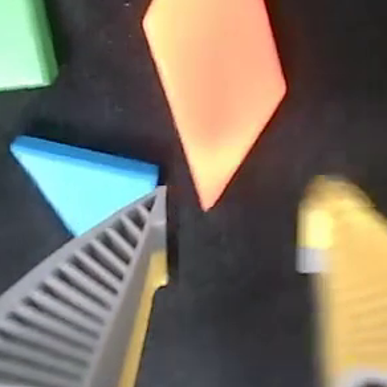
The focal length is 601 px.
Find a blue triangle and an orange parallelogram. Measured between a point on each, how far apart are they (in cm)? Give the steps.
Blue triangle: pixel (80, 179), depth ~ 13.8 cm
Orange parallelogram: pixel (216, 36), depth ~ 12.5 cm
Difference across the image ~ 4.4 cm
Depth difference = 13.8 - 12.5 = 1.3 cm
Straight-line distance = sqrt(difference across the image**2 + depth difference**2) = sqrt(4.4**2 + 1.3**2) = 4.6 cm
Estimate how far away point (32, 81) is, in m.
0.125
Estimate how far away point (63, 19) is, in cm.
13.1
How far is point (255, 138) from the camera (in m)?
0.142
